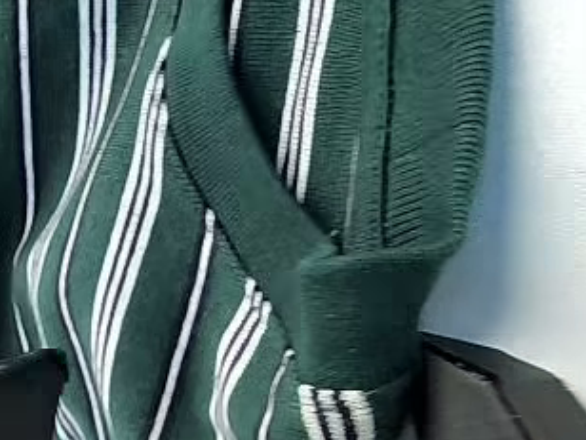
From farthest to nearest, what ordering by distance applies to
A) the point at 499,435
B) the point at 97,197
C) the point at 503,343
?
the point at 97,197
the point at 503,343
the point at 499,435

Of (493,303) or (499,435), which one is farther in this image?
(493,303)

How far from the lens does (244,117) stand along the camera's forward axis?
0.109 metres

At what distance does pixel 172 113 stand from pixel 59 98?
5.6 centimetres

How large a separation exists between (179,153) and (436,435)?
0.070 metres

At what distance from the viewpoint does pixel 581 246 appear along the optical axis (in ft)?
0.292

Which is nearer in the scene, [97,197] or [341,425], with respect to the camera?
[341,425]

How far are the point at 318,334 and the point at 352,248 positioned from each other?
19 mm

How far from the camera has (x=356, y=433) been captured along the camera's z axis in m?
0.084

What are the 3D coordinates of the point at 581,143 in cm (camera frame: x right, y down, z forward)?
(3.9, -0.9, 9.0)

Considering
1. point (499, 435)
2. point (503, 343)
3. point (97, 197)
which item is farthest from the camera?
point (97, 197)

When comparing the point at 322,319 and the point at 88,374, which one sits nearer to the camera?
the point at 322,319

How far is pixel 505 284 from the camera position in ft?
0.307

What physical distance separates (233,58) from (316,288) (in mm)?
56

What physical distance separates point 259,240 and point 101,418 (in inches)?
2.29

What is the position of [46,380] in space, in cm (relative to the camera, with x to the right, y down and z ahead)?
(-3.9, 2.5, 8.4)

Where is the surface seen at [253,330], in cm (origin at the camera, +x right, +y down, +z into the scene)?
(-0.7, 2.1, 10.7)

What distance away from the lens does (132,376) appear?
0.391 feet

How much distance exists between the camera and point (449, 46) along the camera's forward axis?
0.095 meters

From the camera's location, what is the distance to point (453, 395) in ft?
0.256

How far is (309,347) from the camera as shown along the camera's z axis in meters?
0.082

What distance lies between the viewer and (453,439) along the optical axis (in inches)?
3.06

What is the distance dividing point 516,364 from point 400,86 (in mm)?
44
